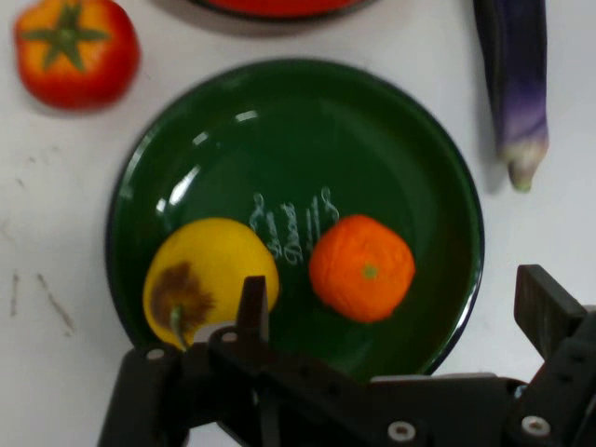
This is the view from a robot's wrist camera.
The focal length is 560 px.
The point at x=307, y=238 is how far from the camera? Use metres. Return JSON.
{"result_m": 0.352}

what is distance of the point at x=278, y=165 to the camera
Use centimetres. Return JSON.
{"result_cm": 35.6}

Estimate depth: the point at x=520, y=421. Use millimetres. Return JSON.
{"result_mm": 95}

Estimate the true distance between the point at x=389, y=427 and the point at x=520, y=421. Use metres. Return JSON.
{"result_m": 0.022}

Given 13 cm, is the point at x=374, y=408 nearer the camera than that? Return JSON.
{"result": true}

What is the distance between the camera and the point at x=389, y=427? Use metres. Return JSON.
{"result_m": 0.093}

